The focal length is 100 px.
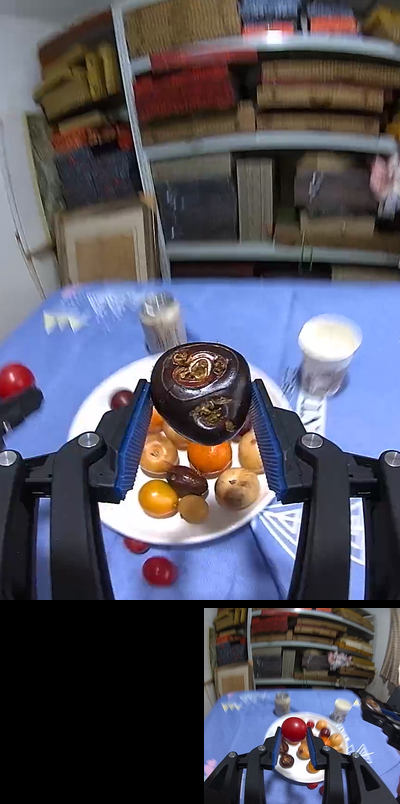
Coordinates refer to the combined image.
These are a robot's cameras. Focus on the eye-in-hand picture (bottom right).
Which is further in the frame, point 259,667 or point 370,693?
point 370,693

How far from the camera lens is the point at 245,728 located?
325 millimetres

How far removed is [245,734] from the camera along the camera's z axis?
0.990ft

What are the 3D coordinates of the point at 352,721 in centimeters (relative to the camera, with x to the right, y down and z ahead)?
(23.5, 7.2, 40.9)

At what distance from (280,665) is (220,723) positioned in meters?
1.080

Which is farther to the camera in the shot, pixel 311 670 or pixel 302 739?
pixel 311 670

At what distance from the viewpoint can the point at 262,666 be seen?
1.155 m

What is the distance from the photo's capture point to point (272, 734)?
29.0 centimetres

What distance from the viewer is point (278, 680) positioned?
128.9 centimetres

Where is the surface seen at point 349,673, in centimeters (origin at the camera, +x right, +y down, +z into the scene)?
(66.9, -44.1, 120.6)

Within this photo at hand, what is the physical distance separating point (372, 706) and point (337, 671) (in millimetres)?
1253

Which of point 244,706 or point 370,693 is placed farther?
point 370,693

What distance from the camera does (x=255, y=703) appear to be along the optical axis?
0.458 m

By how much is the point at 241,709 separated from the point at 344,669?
4.114 feet

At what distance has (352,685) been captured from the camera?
52.78 inches

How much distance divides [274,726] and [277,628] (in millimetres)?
1083

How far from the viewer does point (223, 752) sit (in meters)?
0.220
